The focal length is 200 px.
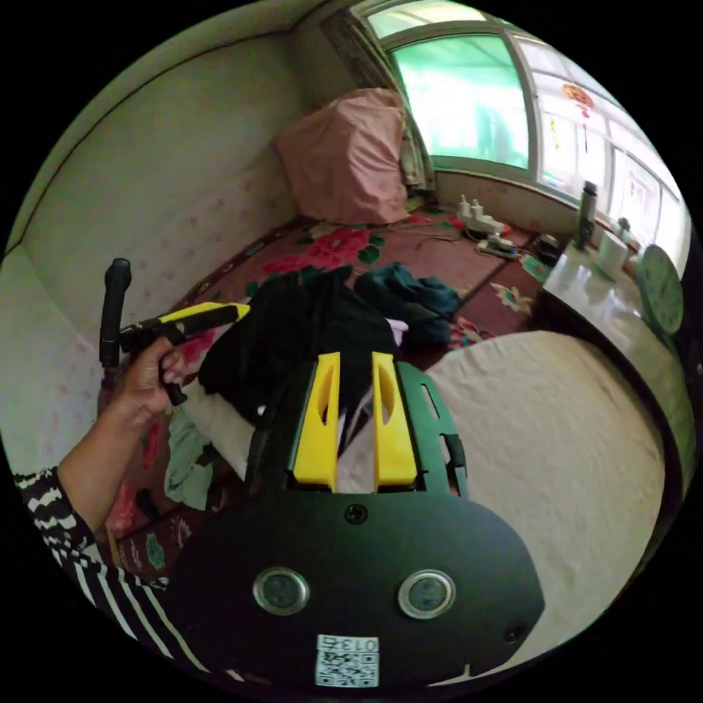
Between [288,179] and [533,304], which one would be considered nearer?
[533,304]

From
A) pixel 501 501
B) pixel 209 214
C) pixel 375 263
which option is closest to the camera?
pixel 501 501

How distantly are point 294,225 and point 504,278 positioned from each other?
63.51 inches

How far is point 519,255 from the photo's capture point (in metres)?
0.668

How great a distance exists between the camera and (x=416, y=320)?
0.533 m

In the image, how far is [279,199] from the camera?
140.3 cm

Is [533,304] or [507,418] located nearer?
[507,418]

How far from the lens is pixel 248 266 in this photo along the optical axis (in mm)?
1317

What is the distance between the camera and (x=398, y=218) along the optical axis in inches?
42.50

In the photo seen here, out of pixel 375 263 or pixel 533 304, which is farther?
pixel 375 263

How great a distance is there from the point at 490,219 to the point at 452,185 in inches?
16.86

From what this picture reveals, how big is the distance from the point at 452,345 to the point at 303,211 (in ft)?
5.256

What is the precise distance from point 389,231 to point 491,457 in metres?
1.152

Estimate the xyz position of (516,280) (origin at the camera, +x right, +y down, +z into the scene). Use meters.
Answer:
(0.635, -0.295, 0.612)

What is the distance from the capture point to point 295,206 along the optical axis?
4.928 feet

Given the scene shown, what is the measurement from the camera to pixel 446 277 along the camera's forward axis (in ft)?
2.383

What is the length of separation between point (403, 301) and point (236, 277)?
128.3cm

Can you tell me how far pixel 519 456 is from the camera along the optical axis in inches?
12.98

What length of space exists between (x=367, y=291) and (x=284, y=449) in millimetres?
622

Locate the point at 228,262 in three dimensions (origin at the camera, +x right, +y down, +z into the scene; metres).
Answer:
(-1.095, -0.826, 1.485)

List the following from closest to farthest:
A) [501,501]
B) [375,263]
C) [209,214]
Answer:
[501,501]
[375,263]
[209,214]

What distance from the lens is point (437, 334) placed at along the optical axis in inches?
20.54

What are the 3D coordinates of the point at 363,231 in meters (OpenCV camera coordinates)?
(0.064, -0.766, 1.109)
